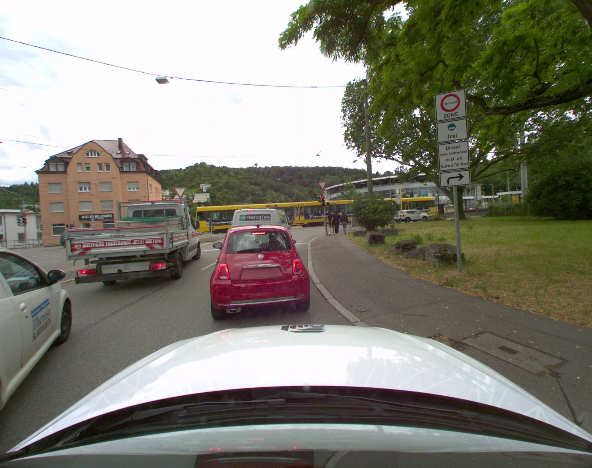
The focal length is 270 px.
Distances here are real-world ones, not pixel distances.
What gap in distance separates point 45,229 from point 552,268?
5921 cm

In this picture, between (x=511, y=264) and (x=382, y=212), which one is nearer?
(x=511, y=264)

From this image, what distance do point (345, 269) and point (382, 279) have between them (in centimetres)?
144

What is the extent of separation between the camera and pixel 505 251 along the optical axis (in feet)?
24.1

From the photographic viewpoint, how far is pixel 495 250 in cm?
785

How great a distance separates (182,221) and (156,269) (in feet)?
8.11

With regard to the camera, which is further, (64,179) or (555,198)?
(64,179)

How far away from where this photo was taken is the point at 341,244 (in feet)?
42.0

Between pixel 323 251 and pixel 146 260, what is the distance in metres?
6.33

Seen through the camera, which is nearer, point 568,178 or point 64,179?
point 568,178

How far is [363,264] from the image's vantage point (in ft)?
26.4

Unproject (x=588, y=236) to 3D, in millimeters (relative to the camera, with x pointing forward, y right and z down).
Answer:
(9028, 10012, 81)

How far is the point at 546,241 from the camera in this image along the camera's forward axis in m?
8.58

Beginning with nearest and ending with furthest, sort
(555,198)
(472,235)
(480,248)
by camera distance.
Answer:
(480,248) → (472,235) → (555,198)

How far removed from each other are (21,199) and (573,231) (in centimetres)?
4162

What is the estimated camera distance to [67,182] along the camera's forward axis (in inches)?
1724

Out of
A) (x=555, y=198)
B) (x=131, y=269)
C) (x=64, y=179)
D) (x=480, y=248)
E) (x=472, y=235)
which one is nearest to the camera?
(x=131, y=269)

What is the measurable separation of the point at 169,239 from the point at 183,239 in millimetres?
1678

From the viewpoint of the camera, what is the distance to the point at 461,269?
6.09 m

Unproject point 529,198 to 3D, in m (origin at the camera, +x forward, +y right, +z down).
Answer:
(21.59, 19.17, -2.87)

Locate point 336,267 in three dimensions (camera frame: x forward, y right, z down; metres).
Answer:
(7.83, 1.19, 0.95)

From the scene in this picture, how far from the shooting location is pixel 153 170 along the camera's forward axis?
2114 inches

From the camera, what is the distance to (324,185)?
775 inches
